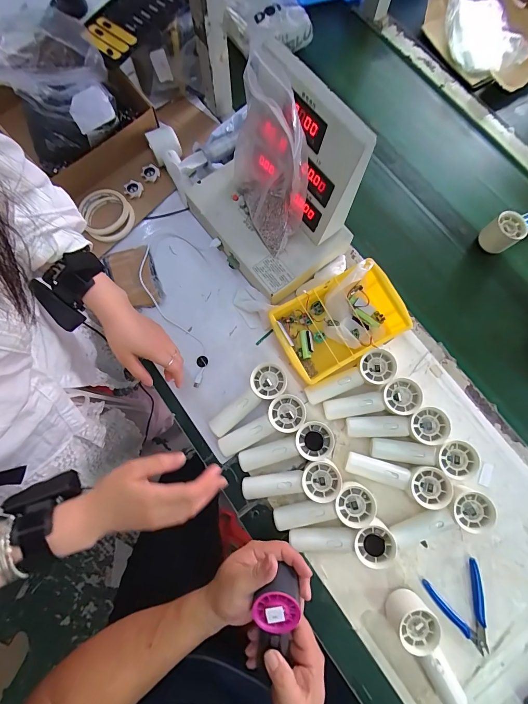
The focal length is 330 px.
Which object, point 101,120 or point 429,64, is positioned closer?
point 101,120

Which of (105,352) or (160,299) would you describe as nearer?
(160,299)

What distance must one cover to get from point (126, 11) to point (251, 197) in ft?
1.346

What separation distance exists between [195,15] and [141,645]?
91.8cm

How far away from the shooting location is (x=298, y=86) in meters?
0.410

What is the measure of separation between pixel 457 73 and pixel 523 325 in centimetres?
59.5

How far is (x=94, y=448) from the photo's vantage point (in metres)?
0.570

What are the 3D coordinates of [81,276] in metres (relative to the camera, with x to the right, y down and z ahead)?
(-0.217, -0.090, 0.391)

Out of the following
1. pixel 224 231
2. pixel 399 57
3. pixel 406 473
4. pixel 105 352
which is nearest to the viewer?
pixel 406 473

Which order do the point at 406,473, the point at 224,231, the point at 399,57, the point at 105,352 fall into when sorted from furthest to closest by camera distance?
the point at 399,57, the point at 105,352, the point at 224,231, the point at 406,473

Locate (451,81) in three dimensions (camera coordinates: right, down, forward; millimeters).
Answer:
(423, -609, 740)

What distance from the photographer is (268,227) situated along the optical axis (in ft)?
1.760

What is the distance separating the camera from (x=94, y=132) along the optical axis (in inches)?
23.63

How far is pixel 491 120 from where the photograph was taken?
715 mm

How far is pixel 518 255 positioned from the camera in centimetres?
62.2

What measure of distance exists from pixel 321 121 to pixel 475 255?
41.8 centimetres

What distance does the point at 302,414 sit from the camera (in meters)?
0.510

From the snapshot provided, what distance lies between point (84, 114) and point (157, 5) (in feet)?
0.765

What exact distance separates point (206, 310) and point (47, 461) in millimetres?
332

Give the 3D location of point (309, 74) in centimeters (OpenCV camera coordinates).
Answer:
(5.7, -34.5, 40.9)

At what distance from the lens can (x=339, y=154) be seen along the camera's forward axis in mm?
412

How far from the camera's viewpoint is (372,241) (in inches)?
24.63

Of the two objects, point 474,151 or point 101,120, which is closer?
point 101,120
